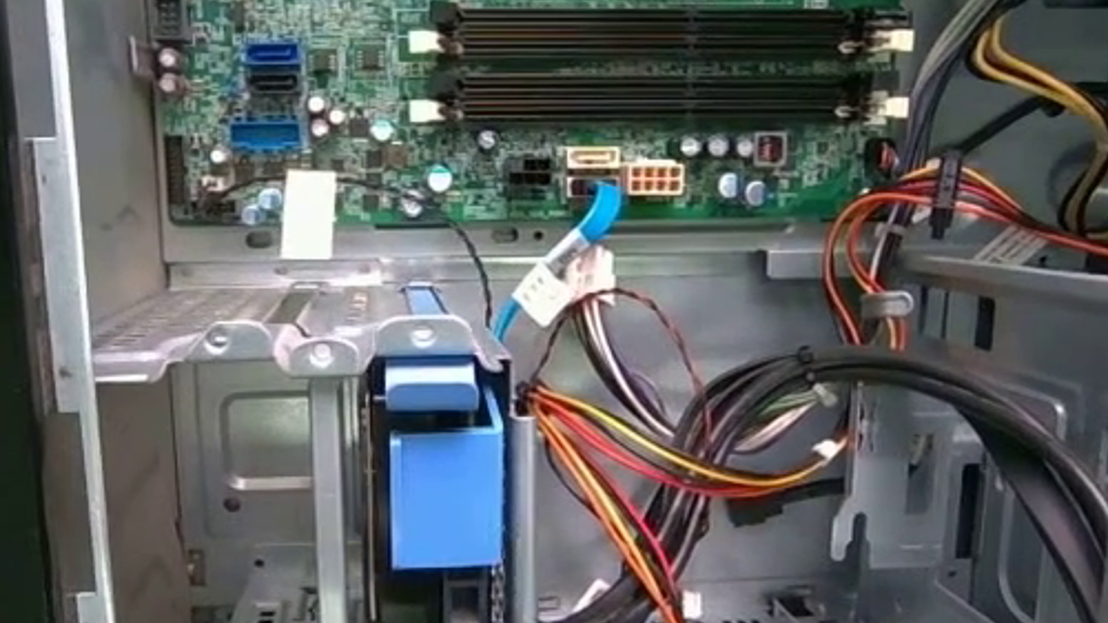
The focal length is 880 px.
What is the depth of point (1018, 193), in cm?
31.5
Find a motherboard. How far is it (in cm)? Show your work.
Pixel: (481, 5)
Edges: (151, 9), (898, 9)
Size in pixels = 898 − 151 = 747 px
Physical size ≈ 23.9 cm
Depth = focal length × physical size / size in pixels = 880 × 23.9 / 747 = 28.2 cm
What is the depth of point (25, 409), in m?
0.138
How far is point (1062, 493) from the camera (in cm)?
21.7
